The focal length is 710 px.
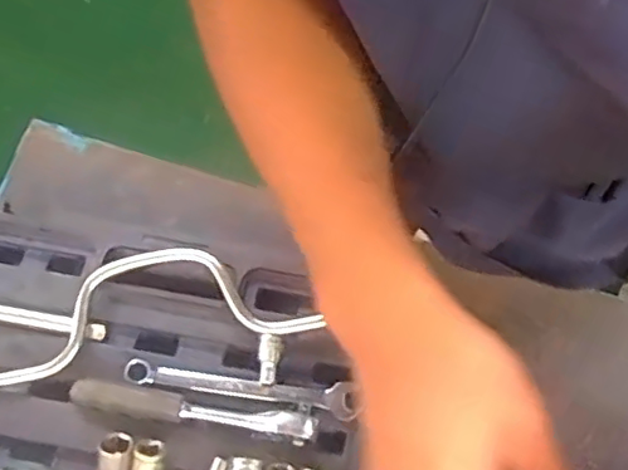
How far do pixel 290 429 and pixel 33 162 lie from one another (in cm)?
34.0

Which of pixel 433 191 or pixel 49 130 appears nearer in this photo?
pixel 433 191

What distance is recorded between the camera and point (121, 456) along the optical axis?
0.543 meters

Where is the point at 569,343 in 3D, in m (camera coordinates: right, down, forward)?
(0.221, 0.094, 0.603)

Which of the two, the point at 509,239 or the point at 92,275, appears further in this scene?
the point at 92,275

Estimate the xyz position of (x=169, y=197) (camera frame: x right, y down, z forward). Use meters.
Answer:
(-0.131, -0.034, 0.643)

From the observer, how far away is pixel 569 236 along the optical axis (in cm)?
45.9

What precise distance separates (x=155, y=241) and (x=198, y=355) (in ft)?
0.340

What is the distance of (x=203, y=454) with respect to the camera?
57.5 cm

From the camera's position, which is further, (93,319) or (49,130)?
(49,130)

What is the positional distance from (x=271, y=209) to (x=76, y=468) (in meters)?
0.264

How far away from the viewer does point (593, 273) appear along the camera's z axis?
52.2 cm

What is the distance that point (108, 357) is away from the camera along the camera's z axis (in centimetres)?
59.1

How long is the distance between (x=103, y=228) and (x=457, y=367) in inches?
16.29

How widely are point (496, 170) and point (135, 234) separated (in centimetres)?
34.9

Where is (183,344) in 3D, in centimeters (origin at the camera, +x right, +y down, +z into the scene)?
(-11.0, 9.3, 59.8)

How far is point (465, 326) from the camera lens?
0.991ft

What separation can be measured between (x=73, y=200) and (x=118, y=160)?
5.9 cm

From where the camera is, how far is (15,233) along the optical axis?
0.614 metres

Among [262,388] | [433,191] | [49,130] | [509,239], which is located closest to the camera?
[433,191]

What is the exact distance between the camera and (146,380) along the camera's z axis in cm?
57.5

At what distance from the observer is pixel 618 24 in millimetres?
261

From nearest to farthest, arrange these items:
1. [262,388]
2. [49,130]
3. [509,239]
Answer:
[509,239] < [262,388] < [49,130]
